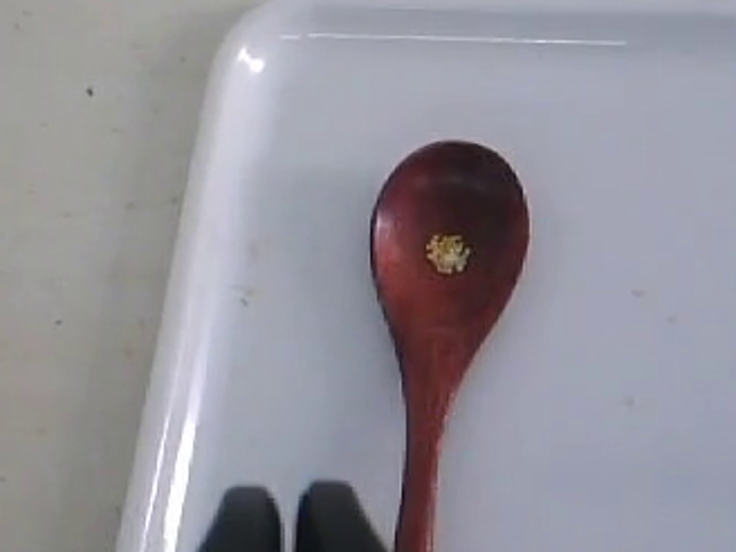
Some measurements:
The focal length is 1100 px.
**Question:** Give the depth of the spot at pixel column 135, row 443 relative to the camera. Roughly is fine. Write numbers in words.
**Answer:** Three hundred three millimetres

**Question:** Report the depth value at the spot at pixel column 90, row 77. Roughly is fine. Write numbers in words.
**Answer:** Three hundred forty-nine millimetres

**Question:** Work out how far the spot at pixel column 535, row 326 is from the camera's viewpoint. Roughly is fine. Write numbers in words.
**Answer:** Three hundred four millimetres

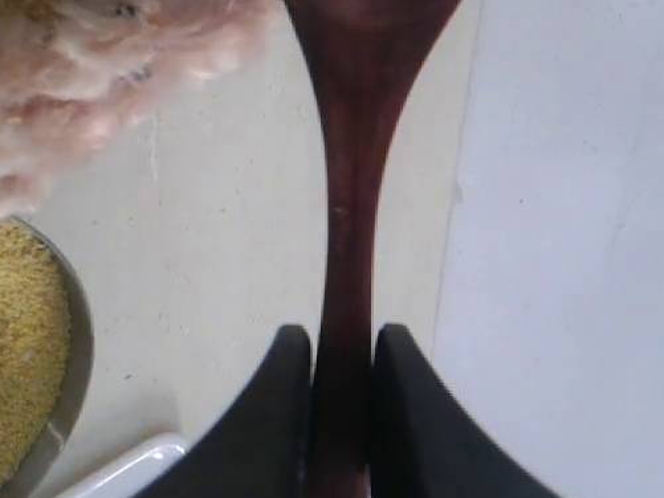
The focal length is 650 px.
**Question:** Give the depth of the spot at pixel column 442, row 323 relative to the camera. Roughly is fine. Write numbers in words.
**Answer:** Six hundred sixty-seven millimetres

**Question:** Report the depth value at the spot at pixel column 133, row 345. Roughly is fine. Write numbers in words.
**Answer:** Three hundred sixty-six millimetres

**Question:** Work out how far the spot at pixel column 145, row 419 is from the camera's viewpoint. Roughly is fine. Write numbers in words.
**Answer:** Three hundred ninety-one millimetres

